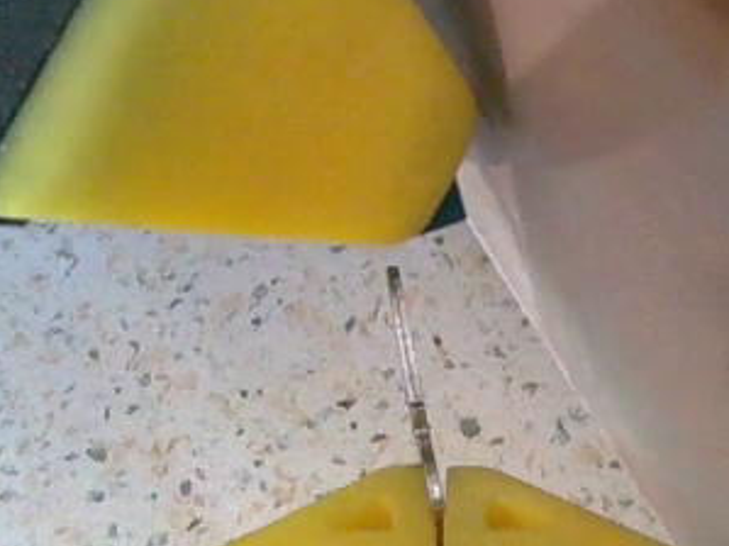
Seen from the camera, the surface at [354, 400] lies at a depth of 17 centimeters.
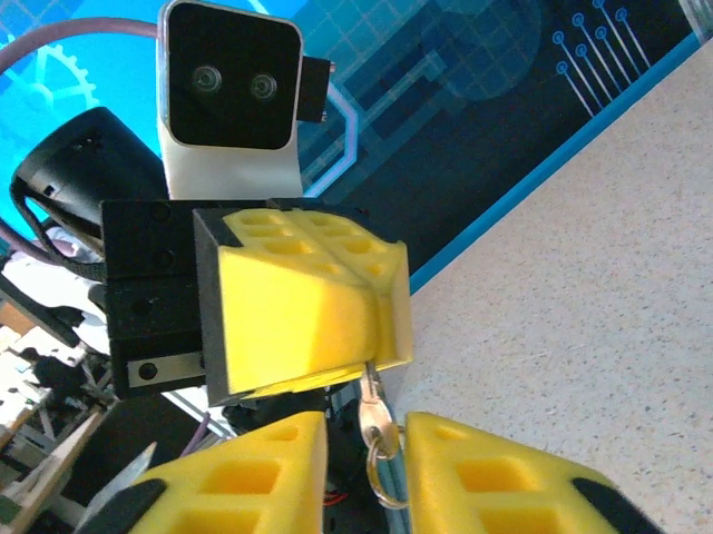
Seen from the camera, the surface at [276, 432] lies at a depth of 8 centimeters.
